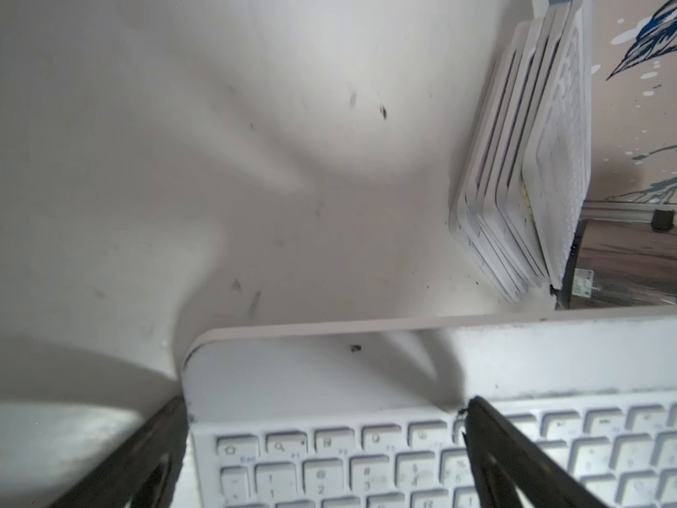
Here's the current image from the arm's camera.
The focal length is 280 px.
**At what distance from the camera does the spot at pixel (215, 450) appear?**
The spot at pixel (215, 450) sits about 9.6 centimeters away.

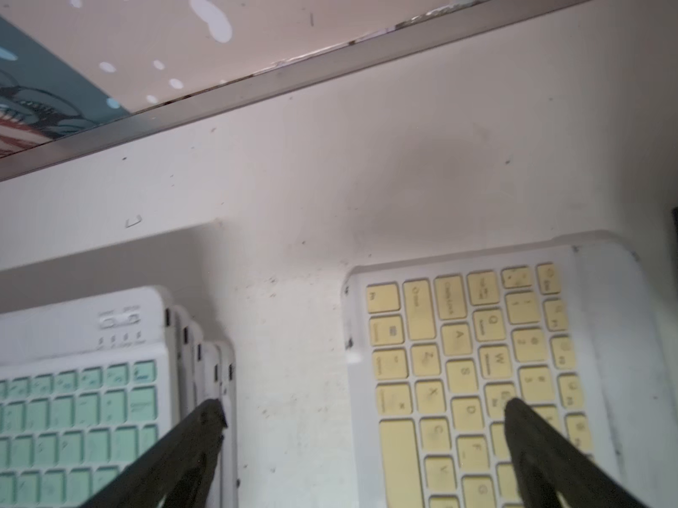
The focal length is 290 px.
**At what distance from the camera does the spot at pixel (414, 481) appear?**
The spot at pixel (414, 481) sits about 14.6 centimeters away.

